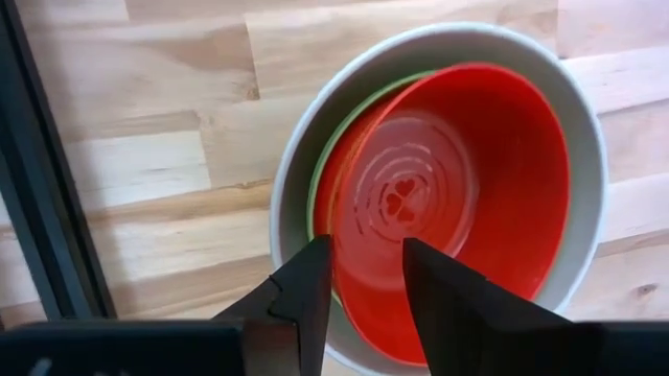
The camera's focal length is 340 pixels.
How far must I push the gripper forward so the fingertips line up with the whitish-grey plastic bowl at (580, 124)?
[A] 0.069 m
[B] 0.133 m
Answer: A
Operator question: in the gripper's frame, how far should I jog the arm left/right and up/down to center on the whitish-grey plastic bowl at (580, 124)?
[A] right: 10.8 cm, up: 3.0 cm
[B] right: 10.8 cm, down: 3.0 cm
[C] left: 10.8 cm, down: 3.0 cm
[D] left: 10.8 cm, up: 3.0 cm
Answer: A
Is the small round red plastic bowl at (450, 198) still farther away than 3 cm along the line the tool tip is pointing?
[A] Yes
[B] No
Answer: A
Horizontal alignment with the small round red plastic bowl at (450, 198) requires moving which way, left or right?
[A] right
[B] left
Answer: A
